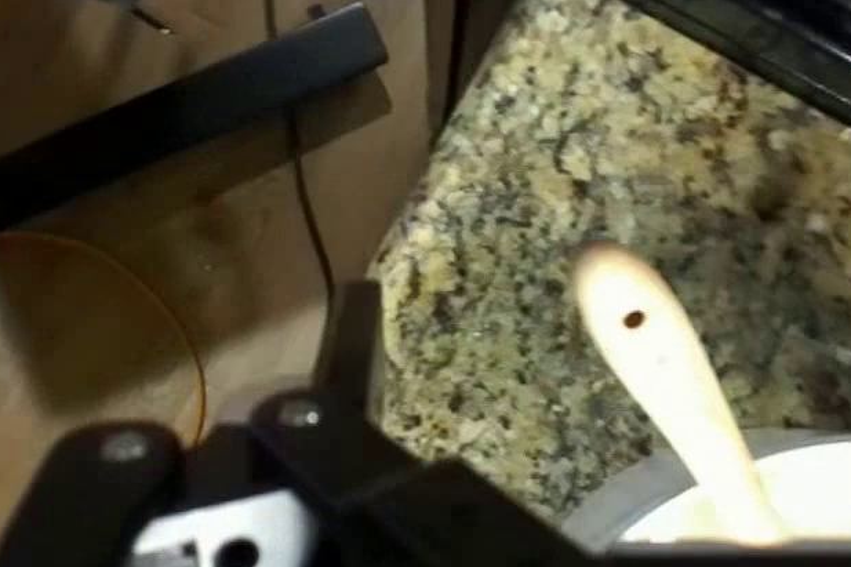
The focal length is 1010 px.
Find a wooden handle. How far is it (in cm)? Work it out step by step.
Pixel: (637, 323)
Edge pixels: (648, 415), (714, 375)
Size in pixels = √((714 − 648)² + (415 − 375)²) = 77 px
Real size ≈ 1.9 cm
Depth = focal length × real size ÷ size in pixels = 1010 × 1.9 ÷ 77 = 24.9 cm
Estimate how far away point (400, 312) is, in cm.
40.7
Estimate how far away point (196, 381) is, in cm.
127.0
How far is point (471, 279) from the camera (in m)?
0.408
